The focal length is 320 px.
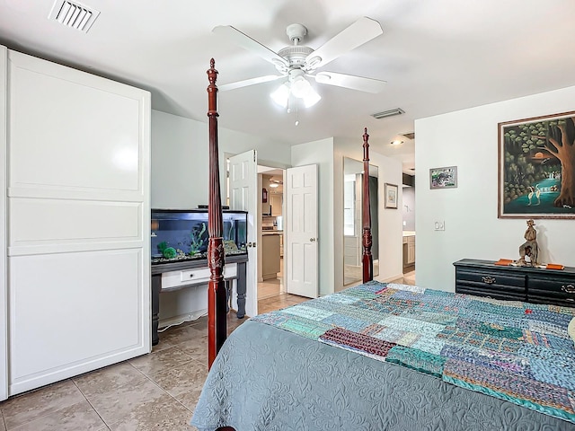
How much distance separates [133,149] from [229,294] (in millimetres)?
2214

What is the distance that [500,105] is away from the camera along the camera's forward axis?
3211mm

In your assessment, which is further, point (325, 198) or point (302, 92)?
point (325, 198)

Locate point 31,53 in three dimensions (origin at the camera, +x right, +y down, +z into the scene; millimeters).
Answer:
(-1869, -1186, 2316)

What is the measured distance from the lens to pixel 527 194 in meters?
3.07

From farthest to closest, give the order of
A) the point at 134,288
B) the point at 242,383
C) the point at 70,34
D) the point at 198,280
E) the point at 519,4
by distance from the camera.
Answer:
the point at 198,280 → the point at 134,288 → the point at 70,34 → the point at 519,4 → the point at 242,383

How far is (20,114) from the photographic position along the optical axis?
7.18ft

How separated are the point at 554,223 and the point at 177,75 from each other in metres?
3.64

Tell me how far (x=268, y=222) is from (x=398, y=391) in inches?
337

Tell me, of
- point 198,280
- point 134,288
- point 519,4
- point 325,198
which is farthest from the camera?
point 325,198

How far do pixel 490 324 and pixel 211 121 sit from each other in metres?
1.78

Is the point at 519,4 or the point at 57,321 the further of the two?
the point at 57,321

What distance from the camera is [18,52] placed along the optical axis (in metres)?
2.16

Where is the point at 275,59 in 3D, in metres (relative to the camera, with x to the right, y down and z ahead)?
(-0.07, -0.94, 1.91)

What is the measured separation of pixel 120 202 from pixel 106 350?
3.99 feet

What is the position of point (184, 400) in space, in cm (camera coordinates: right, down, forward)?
(-70, 125, 214)

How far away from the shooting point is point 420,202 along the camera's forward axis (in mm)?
3760

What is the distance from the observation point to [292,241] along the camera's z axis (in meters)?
5.09

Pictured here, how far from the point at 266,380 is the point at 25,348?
194cm

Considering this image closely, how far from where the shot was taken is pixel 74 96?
7.93 ft

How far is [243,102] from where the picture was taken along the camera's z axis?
10.7ft

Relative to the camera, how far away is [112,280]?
8.57 ft
